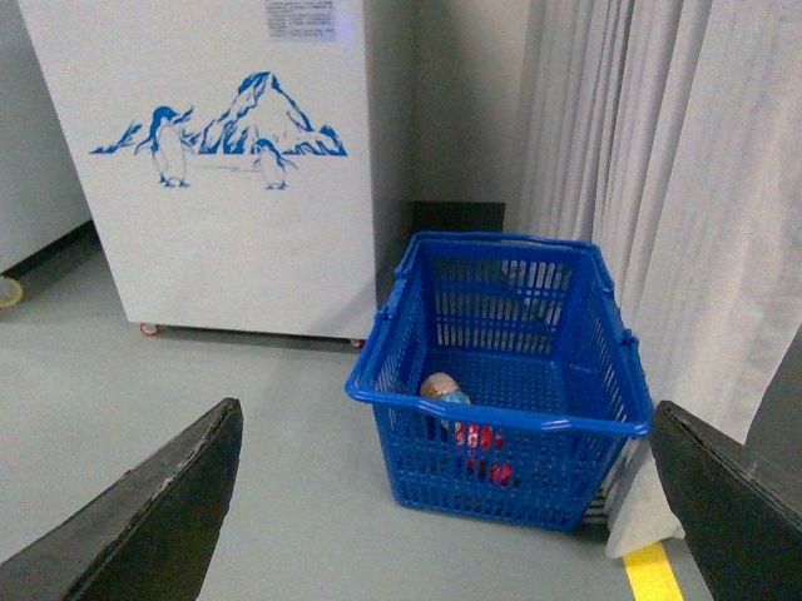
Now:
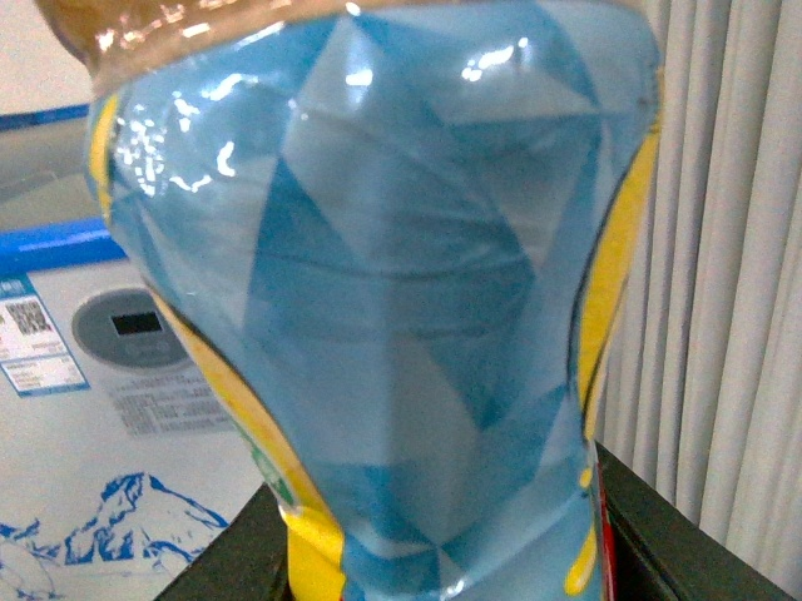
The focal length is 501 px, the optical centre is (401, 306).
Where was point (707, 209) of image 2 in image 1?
out of view
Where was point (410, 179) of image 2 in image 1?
out of view
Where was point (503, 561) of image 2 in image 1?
out of view
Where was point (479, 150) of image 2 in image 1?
out of view
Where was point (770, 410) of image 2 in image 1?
out of view
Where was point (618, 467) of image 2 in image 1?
on the gripper
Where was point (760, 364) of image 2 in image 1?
out of view
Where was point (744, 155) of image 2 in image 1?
out of view
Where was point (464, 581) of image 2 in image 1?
out of view
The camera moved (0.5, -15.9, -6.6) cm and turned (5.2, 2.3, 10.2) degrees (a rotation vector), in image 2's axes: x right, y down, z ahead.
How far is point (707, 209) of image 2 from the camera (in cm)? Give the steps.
Same point in image 1: out of view, so can't triangulate
Estimated depth: about 41.9 cm
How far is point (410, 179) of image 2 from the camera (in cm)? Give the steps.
Same point in image 1: out of view, so can't triangulate
Estimated depth: about 5.4 cm
